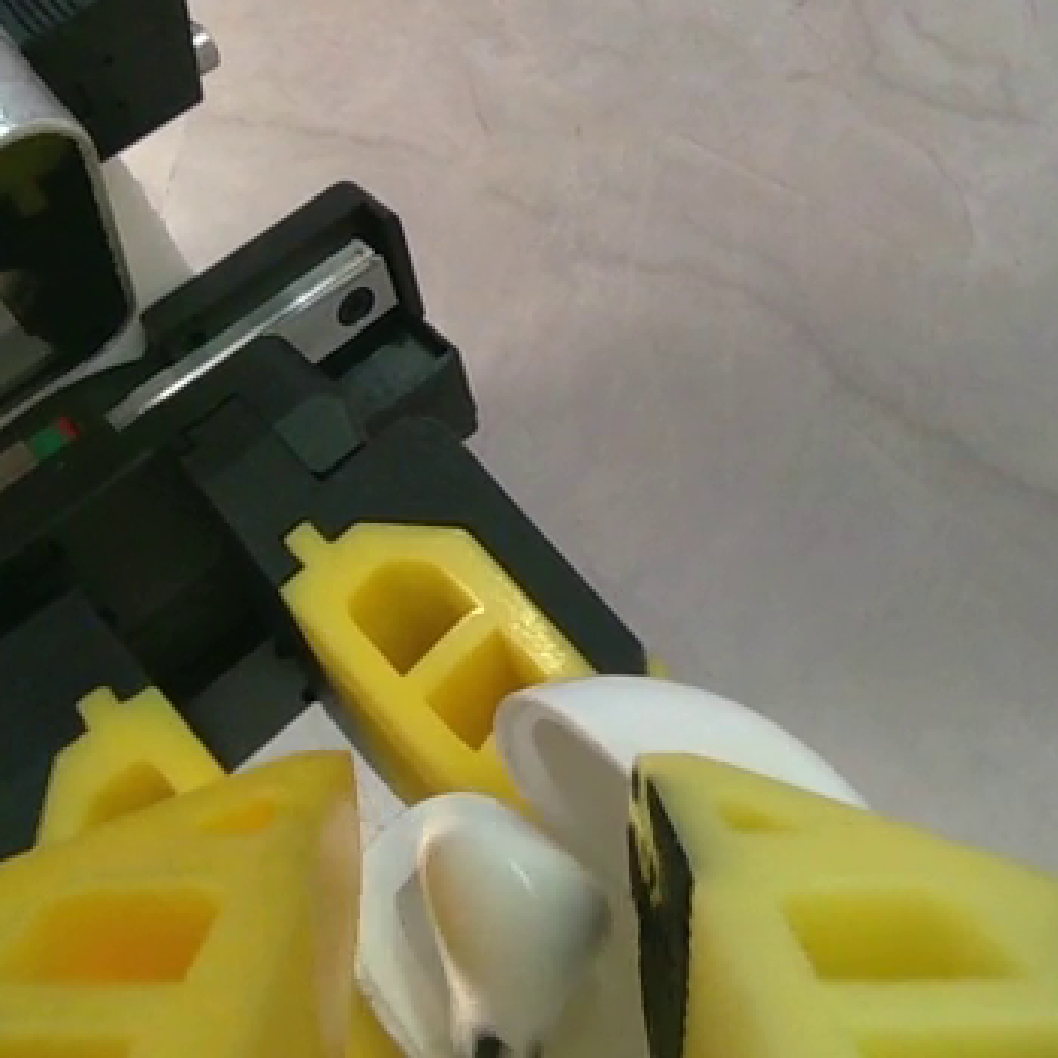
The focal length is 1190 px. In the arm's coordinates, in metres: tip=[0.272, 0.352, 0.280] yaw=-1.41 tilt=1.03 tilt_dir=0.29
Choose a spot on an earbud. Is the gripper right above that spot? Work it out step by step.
Earbud: at (512, 923)
Going straight down, the gripper lands at: (506, 820)
Offset right in the picture ≈ 0.000 m
Offset up in the picture ≈ -0.007 m
Picture right, in the arm's axes = (cos(yaw), sin(yaw)) = (cos(-1.41), sin(-1.41)) = (0.160, -0.987)
Picture up, in the arm's axes = (-sin(yaw), cos(yaw)) = (0.987, 0.160)
Move = offset right · picture right + offset up · picture up = 0.000 · (0.160, -0.987) + (-0.007) · (0.987, 0.160) = (-0.007, -0.001) m
Target = tip + move = (0.272, 0.352) + (-0.007, -0.001) = (0.265, 0.351) m
Distance to move = √((-0.007)² + (-0.001)²) = 0.007 m
Lined up (within 0.02 m)? 0.007 < 0.02, so yes
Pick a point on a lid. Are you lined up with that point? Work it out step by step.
Lid: at (663, 742)
Going straight down, the gripper lands at: (506, 820)
Offset right in the picture ≈ 0.013 m
Offset up in the picture ≈ 0.005 m
Picture right, in the arm's axes = (cos(yaw), sin(yaw)) = (cos(-1.41), sin(-1.41)) = (0.160, -0.987)
Picture up, in the arm's axes = (-sin(yaw), cos(yaw)) = (0.987, 0.160)
Move = offset right · picture right + offset up · picture up = 0.013 · (0.160, -0.987) + 0.005 · (0.987, 0.160) = (0.007, -0.012) m
Target = tip + move = (0.272, 0.352) + (0.007, -0.012) = (0.279, 0.340) m
Distance to move = √(0.007² + (-0.012)²) = 0.014 m
Lined up (within 0.02 m)? 0.014 < 0.02, so yes
